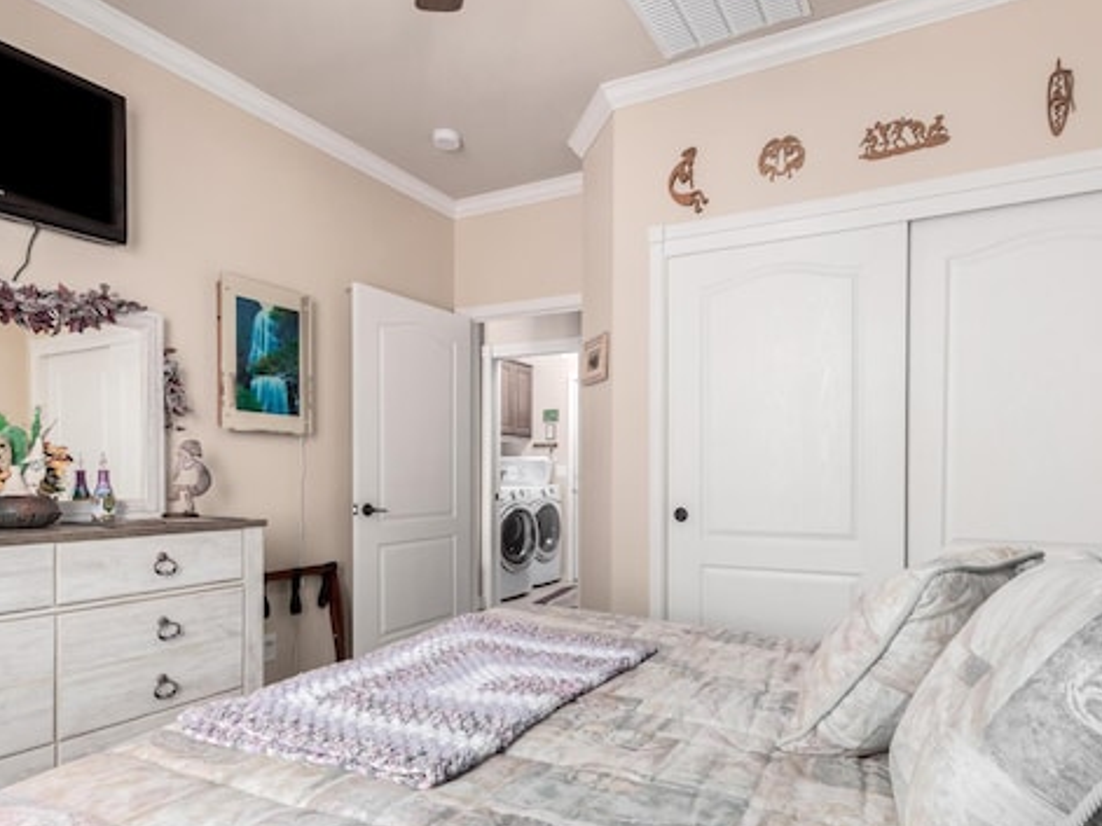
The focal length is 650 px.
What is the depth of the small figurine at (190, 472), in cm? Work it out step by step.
Edge pixels: (193, 438), (189, 517)
Actual size ~ 28.8 cm
Size in pixels = sqrt((193 - 189)**2 + (517 - 438)**2) = 79 px
Distance = focal length * actual size / size in pixels = 650 * 28.8 / 79 = 237.0 cm
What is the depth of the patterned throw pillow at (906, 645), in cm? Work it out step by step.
Edge pixels: (780, 745), (1043, 552)
Actual size ~ 45.9 cm
Size in pixels = sqrt((1043 - 780)**2 + (745 - 552)**2) = 326 px
Distance = focal length * actual size / size in pixels = 650 * 45.9 / 326 = 91.5 cm
